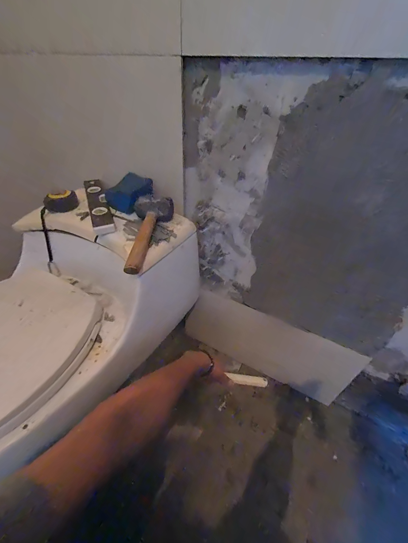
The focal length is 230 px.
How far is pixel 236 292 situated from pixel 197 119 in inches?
19.50

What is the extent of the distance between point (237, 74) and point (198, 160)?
18.4cm

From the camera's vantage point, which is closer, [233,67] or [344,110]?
[344,110]

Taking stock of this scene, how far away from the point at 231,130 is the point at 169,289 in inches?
15.78

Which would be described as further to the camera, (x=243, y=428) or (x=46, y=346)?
(x=243, y=428)

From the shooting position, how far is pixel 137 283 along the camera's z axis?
1.708ft

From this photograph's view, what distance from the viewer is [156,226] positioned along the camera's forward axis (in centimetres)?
57.1

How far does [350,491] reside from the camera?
2.203 feet

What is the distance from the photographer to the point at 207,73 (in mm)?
465

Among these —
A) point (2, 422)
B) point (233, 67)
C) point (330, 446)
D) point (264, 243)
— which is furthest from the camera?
point (330, 446)

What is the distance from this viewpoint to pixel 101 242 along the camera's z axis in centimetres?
59.4

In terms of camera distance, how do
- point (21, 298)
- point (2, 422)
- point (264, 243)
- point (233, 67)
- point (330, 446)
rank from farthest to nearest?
point (330, 446) > point (264, 243) > point (21, 298) > point (233, 67) > point (2, 422)

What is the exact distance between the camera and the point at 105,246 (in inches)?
23.19

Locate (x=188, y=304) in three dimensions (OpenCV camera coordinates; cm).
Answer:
(-5.0, 10.6, 73.2)

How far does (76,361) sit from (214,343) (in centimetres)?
56.1

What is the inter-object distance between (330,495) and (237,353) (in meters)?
0.48

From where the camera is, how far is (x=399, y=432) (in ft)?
2.07

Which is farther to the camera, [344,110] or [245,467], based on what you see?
[245,467]

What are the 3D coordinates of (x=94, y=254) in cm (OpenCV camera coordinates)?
(-29.7, -4.6, 63.0)

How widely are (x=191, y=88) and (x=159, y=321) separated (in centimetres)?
54.8

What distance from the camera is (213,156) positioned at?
553 mm

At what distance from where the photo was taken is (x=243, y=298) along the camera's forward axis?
768 mm

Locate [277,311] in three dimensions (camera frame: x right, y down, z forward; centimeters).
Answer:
(23.1, 12.5, 72.6)
